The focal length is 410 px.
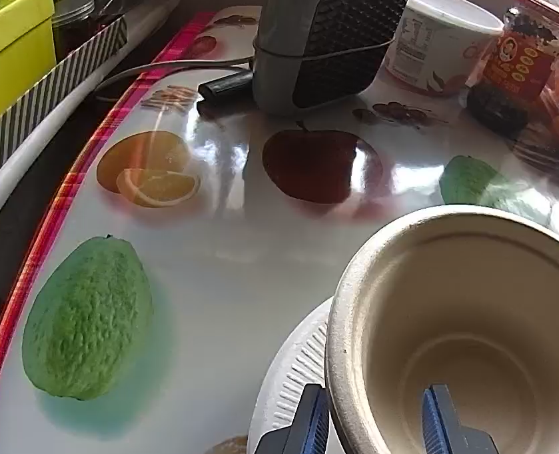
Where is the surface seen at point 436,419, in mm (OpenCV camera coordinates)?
(38, 48, 89)

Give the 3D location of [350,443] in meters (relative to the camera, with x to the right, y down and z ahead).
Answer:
(0.015, 0.051, 0.086)

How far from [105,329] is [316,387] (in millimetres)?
123

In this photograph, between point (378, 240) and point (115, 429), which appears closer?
point (378, 240)

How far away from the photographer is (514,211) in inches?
10.45

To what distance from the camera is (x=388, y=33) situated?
0.28 m

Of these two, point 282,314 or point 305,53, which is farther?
point 305,53

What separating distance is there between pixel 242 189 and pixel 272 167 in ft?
0.09

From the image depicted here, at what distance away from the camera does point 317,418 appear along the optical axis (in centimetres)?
9.7

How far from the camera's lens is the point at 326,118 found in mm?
315

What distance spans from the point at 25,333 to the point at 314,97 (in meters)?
0.24

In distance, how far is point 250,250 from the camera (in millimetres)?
223

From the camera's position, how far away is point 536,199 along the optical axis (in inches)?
10.97

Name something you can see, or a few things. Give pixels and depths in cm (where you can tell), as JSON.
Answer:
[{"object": "grey heater", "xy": [328, 25], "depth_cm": 24.2}, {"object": "beige paper bowl", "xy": [481, 339], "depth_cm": 15.2}, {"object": "red-labelled jar", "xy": [528, 59], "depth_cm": 28.4}, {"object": "white tub", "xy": [441, 39], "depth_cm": 32.2}, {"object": "white ribbed paper plate", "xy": [301, 379]}, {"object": "fruit-print table", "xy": [241, 245], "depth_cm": 22.4}]

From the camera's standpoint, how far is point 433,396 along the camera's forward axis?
0.10 metres

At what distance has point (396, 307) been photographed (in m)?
0.14

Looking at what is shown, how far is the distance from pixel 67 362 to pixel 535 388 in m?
0.21

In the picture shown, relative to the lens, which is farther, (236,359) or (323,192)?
(323,192)
